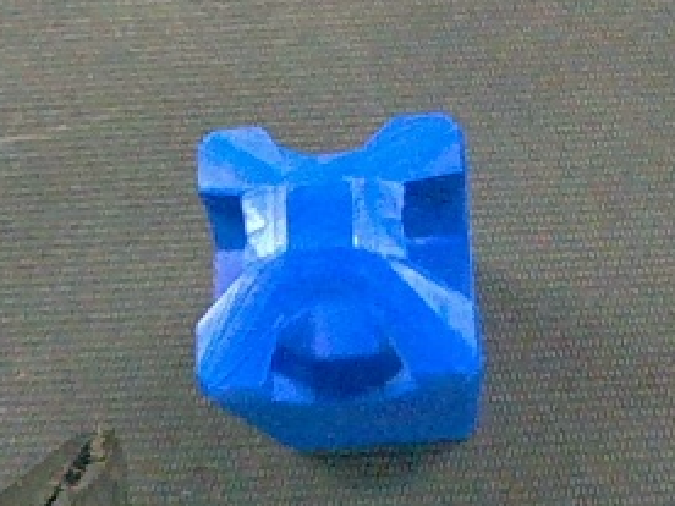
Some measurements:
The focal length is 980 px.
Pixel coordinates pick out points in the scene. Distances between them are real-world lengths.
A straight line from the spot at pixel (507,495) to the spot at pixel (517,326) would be 0.04 m long.
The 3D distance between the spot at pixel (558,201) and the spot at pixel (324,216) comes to 0.11 m.
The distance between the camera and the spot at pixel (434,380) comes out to 0.15 m.
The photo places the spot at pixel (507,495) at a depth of 0.23 m.
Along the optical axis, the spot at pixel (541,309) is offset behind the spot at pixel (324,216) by 0.09 m.
